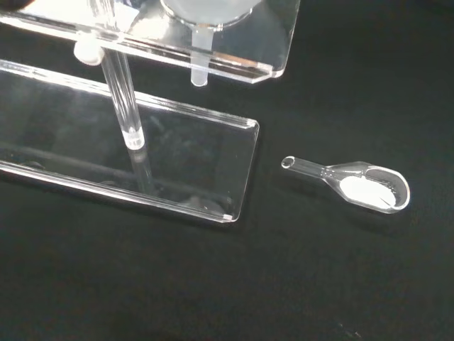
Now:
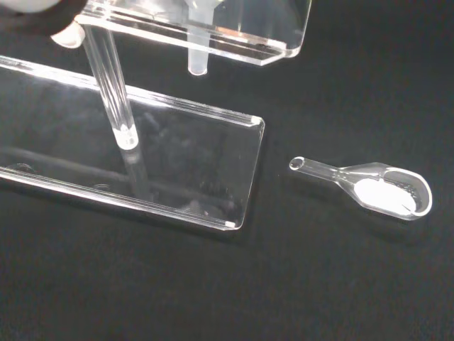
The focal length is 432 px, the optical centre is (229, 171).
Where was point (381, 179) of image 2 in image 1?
[363, 176]
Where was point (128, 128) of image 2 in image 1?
[136, 130]
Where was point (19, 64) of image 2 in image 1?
[34, 71]
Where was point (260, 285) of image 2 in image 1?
[254, 271]
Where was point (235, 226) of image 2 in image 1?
[232, 219]
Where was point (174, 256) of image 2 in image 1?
[177, 245]
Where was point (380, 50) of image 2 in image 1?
[366, 58]
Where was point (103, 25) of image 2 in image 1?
[118, 49]
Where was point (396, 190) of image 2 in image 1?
[377, 186]
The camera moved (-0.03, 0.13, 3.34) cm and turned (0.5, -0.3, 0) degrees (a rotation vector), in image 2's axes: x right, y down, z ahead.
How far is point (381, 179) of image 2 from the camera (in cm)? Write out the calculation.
In image 1: (363, 176)
Lens distortion: small
With the camera's turn undone = (363, 176) rotated by (-0.5, 0.3, 0) degrees = (366, 180)
Shift in x = 366 - 381 = -15 px
Pixels from centre = 366 - 229 = 137 px
Depth = (focal length · move right - pixels from centre · move ahead) / shift = (432 · (-0.03) - 137 · 3.34) / (-15) = (-12.96 - 457.58) / (-15) = -470.54 / (-15) = 31.4 cm
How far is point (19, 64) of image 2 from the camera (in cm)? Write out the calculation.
In image 1: (34, 71)
Lens distortion: small
With the camera's turn undone = (34, 71) rotated by (-0.5, 0.3, 0) degrees = (37, 75)
Shift in x = 37 - 19 = 18 px
Pixels from centre = 37 - 229 = -192 px
Depth = (focal length · move right - pixels from centre · move ahead) / shift = (432 · (-0.03) - (-192) · 3.34) / 18 = (-12.96 - (-641.28)) / 18 = 628.32 / 18 = 34.9 cm
